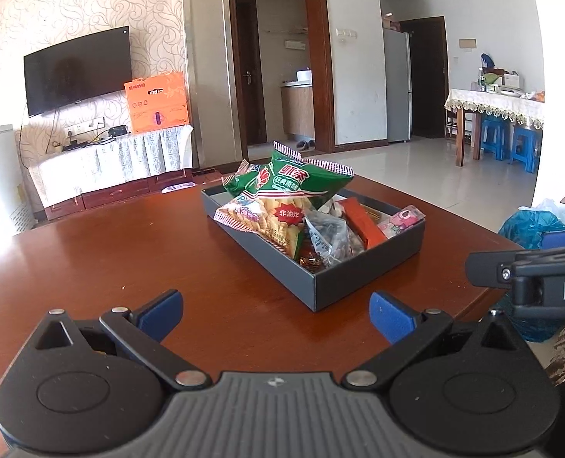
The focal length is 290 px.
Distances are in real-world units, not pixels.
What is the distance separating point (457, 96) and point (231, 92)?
6.743 ft

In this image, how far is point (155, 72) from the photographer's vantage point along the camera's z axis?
1902 millimetres

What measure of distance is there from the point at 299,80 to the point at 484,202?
8.642ft

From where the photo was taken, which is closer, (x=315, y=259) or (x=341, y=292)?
(x=341, y=292)

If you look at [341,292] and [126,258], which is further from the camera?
[126,258]

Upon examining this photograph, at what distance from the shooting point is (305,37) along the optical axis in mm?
3465

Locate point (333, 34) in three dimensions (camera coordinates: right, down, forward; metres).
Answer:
(0.536, -1.991, 2.425)

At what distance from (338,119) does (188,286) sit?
2906mm

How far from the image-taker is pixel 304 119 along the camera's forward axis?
11.010 feet

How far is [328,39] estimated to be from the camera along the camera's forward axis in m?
2.43

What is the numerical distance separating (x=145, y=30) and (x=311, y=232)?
2.41 metres

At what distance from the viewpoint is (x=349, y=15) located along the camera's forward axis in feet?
7.88

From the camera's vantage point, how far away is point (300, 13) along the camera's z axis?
3.27 meters

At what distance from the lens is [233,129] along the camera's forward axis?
7.773 ft

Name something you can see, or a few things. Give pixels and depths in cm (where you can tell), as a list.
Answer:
- clear packet (328, 234)
- pink packet (401, 219): 31.6 cm
- table (85, 253): 37.1 cm
- orange bar (363, 223): 32.2 cm
- green bag (301, 180): 29.1 cm
- dark box (370, 269): 27.3 cm

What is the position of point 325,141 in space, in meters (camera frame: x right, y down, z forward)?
(0.459, -0.935, 2.951)

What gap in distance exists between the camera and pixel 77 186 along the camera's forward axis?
5.255 ft

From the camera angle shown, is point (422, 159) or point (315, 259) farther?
point (422, 159)
